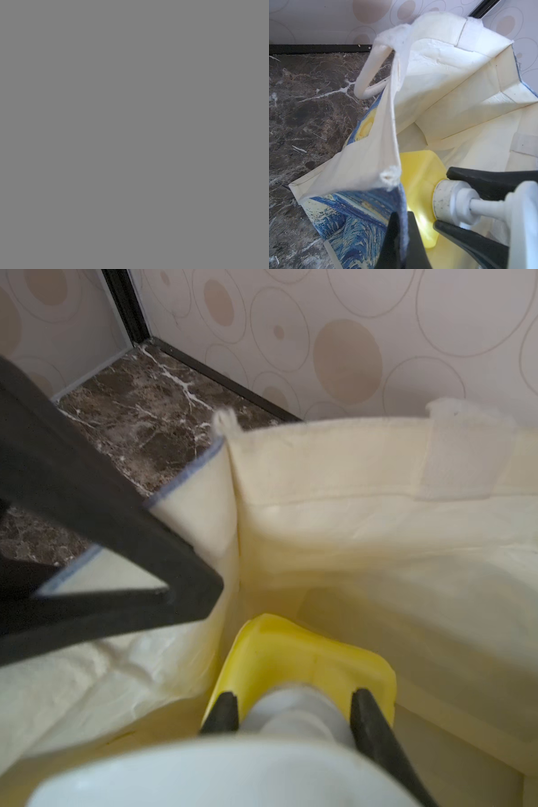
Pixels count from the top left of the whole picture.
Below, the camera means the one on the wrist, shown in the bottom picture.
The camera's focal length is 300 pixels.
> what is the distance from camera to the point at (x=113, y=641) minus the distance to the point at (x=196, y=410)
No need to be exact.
-40 cm
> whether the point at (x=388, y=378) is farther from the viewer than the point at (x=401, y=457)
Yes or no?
Yes
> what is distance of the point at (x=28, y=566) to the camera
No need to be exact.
10 cm
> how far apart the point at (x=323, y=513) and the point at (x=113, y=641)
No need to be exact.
8 cm
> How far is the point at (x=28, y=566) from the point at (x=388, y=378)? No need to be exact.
41 cm
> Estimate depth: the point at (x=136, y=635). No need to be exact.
10 cm
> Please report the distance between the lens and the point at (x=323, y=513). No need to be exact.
12 cm
